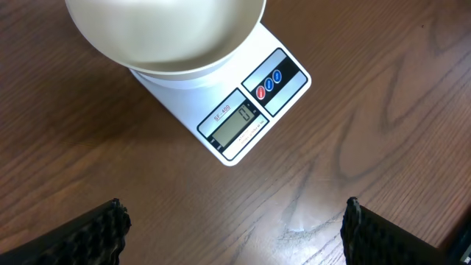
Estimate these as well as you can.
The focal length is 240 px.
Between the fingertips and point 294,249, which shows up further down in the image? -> Point 294,249
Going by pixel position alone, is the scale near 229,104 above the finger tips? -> Yep
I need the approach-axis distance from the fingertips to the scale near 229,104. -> About 7.5 inches
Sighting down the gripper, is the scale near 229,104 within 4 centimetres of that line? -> Yep
